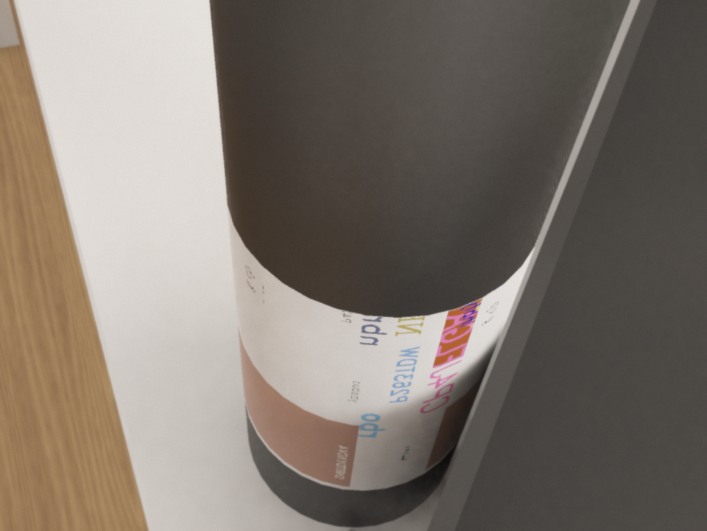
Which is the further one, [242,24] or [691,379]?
[691,379]

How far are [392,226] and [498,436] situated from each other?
0.665 feet

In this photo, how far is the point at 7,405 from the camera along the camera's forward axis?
1340 mm

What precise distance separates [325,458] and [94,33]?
1.054 ft

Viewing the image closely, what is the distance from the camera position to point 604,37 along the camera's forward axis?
0.524ft

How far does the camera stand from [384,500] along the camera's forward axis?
0.32m

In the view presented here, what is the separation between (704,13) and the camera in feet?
1.76

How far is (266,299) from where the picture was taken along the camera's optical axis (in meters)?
0.23

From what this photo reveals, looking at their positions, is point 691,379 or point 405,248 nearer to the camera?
point 405,248

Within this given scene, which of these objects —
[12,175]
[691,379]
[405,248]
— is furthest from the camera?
[12,175]

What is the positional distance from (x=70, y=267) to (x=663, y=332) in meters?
1.27

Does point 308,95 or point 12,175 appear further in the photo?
point 12,175

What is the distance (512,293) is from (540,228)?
0.078 ft

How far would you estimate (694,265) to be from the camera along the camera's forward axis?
0.42m

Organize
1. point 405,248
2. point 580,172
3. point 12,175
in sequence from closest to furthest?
1. point 405,248
2. point 580,172
3. point 12,175

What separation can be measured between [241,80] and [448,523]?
0.12m

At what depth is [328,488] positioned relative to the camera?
0.31 metres

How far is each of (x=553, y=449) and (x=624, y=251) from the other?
117mm

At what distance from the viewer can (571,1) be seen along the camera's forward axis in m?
0.15

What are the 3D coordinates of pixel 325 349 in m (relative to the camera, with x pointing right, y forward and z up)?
(-0.007, 0.229, -0.022)

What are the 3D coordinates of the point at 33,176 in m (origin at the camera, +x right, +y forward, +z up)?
(-0.603, 1.613, 0.167)

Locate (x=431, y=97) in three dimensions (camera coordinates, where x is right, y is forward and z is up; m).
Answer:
(0.014, 0.152, 0.030)

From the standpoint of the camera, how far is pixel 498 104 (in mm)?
156
